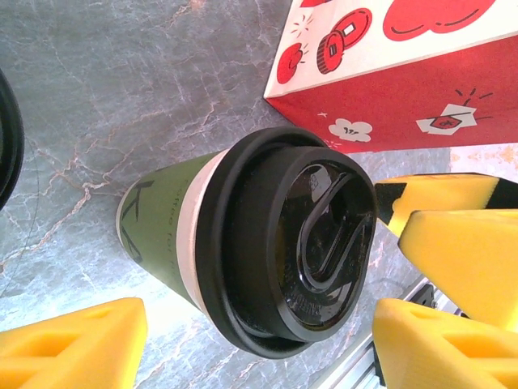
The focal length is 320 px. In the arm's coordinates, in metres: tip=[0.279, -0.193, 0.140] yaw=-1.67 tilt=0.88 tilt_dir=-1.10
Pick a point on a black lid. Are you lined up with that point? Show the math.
Black lid: at (286, 222)
Spot straight below the gripper: (242, 307)
Gap right in the image ≈ 0.020 m
Gap up in the image ≈ 0.025 m
Image right, in the arm's axes = (cos(yaw), sin(yaw)) = (cos(-1.67), sin(-1.67)) = (-0.099, -0.995)
Image up, in the arm's axes = (-sin(yaw), cos(yaw)) = (0.995, -0.099)
Move = gap right * image right + gap up * image up = 0.020 * (-0.099, -0.995) + 0.025 * (0.995, -0.099) = (0.023, -0.022) m
Goal = tip + move = (0.279, -0.193) + (0.023, -0.022) = (0.302, -0.215) m
Length of the move = sqrt(0.023^2 + (-0.022)^2) = 0.032 m
Lined up (within 0.02 m)? 0.032 >= 0.02, so no
